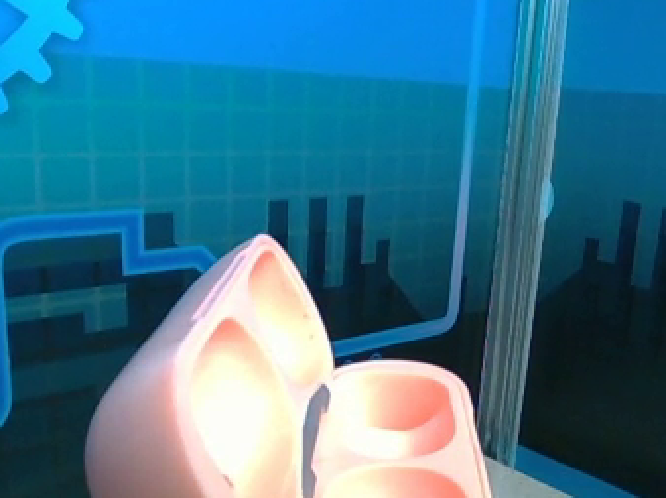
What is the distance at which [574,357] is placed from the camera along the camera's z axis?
829mm

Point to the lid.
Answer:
(201, 416)

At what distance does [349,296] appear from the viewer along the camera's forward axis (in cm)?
73.6

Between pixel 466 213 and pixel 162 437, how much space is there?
77.7 centimetres

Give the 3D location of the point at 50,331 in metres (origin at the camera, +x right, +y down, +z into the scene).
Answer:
(-0.201, 0.060, 0.558)

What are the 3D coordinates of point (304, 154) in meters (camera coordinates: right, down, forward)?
(-0.024, -0.081, 0.674)

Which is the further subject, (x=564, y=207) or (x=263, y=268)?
(x=564, y=207)

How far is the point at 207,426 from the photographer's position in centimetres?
7.0

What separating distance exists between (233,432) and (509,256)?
809 millimetres

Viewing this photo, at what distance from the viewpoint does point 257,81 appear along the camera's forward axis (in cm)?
63.3

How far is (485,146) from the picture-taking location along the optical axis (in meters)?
0.82

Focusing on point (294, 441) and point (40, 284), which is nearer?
point (294, 441)

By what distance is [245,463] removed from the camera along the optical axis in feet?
0.24

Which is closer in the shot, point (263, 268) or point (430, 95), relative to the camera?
point (263, 268)

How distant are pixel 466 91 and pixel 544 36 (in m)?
0.10

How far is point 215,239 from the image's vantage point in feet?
2.07

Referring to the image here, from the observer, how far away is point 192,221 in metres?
0.62

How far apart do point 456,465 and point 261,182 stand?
1.898 feet
